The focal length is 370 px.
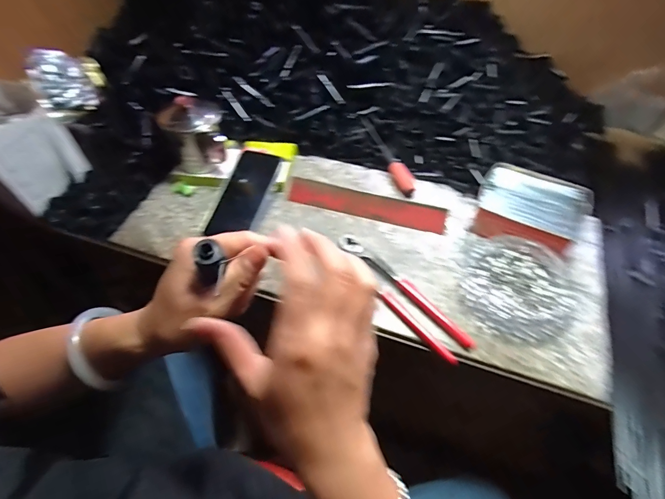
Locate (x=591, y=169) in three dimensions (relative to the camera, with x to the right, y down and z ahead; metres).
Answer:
(0.405, -0.124, 0.573)

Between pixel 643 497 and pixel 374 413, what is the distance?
2.281 ft

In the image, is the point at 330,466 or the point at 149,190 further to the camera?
the point at 149,190

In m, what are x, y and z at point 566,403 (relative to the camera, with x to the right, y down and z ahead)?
(0.509, 0.334, 0.798)

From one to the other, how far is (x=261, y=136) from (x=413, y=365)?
26.79 inches

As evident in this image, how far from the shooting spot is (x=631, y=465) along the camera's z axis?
1.107 feet

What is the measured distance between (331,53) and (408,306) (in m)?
0.451

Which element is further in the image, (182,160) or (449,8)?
(449,8)

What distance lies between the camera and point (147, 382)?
0.550 m

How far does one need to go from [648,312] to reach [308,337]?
441mm

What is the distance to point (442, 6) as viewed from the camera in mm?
666

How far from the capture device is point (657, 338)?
40.8 cm

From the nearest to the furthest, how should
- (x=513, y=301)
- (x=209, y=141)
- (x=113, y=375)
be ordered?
(x=113, y=375) < (x=513, y=301) < (x=209, y=141)

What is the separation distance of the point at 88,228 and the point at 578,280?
674mm

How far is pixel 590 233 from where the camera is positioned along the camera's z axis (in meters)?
0.499

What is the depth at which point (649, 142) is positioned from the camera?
24.54 inches

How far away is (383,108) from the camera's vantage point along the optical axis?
0.607 metres

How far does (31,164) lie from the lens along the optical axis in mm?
525

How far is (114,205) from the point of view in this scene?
57.5 cm

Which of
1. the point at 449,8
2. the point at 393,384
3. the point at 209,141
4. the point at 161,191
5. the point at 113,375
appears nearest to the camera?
the point at 113,375

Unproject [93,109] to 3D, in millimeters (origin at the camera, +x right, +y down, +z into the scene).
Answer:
(-403, -235, 619)

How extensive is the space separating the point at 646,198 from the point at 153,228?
0.720 m

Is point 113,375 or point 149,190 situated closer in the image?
point 113,375
